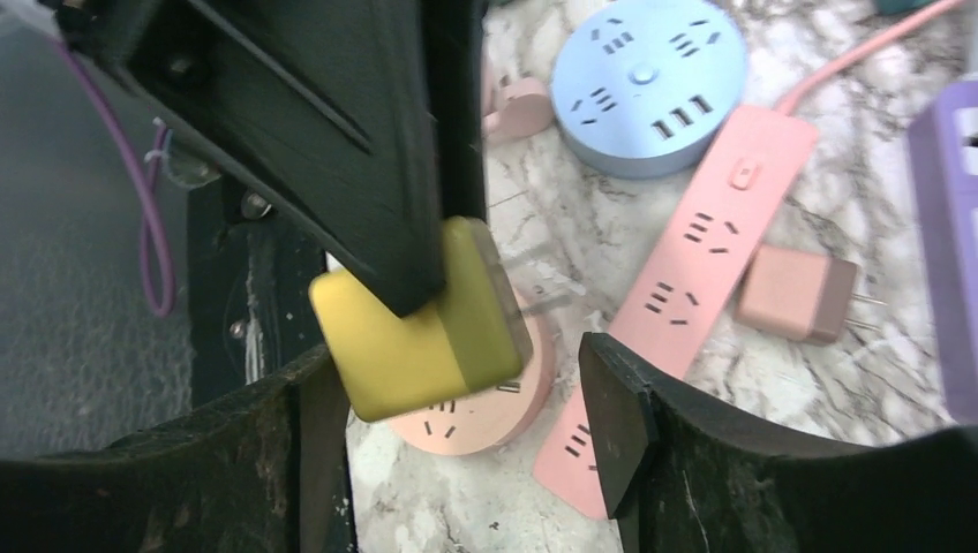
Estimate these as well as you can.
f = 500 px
<question>How far must you still advance to be level with the purple power strip located at x=942, y=133?</question>
<answer>116 mm</answer>
<question>Relative to the hand, does the pink power strip located at x=759, y=154 fall on the left or right?</question>
<answer>right</answer>
<question>How far to the left or right of where the gripper is pointing is the purple power strip located at x=942, y=133?</question>
<answer>218 mm right</answer>
<question>Robot self-check: advance 200 mm in gripper direction; still short of the pink power strip located at x=759, y=154? True or false?</question>
<answer>false</answer>
